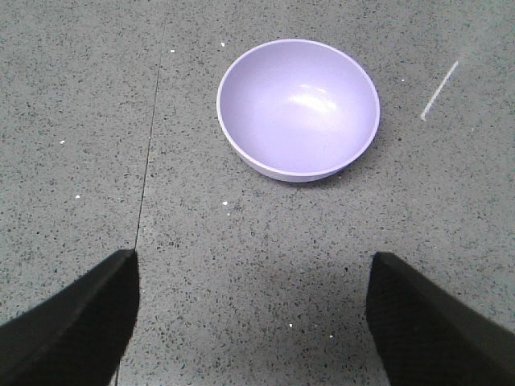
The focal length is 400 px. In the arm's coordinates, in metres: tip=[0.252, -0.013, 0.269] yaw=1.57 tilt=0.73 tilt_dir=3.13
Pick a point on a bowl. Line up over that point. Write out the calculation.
Bowl: at (298, 104)
Going straight down, the gripper lands at: (248, 311)
Offset right in the image ≈ 0.042 m
Offset up in the image ≈ 0.186 m
Image right, in the arm's axes = (cos(yaw), sin(yaw)) = (cos(1.57), sin(1.57)) = (0.001, 1.000)
Image up, in the arm's axes = (-sin(yaw), cos(yaw)) = (-1.000, 0.001)
Move = offset right × image right + offset up × image up = 0.042 × (0.001, 1.000) + 0.186 × (-1.000, 0.001) = (-0.186, 0.042) m
Target = tip + move = (0.252, -0.013) + (-0.186, 0.042) = (0.066, 0.029) m
Distance to move = √((-0.186)² + 0.042²) = 0.191 m
Lined up to begin with (within 0.02 m)? 0.191 ≥ 0.02, so no
